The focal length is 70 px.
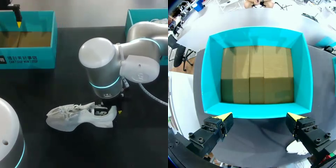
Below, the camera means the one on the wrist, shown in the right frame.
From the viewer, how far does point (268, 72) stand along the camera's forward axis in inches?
12.90

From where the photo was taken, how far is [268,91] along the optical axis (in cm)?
32.6

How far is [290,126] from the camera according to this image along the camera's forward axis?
81mm

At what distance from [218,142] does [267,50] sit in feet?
2.12

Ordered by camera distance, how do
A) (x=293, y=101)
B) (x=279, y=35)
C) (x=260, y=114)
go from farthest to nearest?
(x=293, y=101) → (x=279, y=35) → (x=260, y=114)

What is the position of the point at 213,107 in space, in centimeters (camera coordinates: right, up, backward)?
(-15.6, -9.0, -25.6)

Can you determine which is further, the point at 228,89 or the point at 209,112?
the point at 228,89

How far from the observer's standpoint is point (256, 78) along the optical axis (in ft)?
1.09

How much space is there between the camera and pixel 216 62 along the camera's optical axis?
0.30m

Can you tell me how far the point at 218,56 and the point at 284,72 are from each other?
323mm

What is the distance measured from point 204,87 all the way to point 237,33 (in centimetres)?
23.7

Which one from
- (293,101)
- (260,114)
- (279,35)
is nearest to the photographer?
(260,114)

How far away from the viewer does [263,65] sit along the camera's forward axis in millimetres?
330

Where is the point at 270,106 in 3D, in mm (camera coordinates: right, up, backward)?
(76, -91, -287)

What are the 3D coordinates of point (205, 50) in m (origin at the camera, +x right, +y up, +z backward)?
(-0.175, 0.122, -0.218)

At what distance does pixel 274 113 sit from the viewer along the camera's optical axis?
0.20 meters

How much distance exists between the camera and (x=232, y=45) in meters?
0.33

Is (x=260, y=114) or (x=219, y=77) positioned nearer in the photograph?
(x=260, y=114)

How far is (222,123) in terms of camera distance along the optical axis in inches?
2.90

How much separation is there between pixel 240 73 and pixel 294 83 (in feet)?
0.84

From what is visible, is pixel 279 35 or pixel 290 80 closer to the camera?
pixel 279 35

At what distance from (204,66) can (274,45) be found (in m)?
0.32

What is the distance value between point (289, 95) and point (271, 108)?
0.12 metres
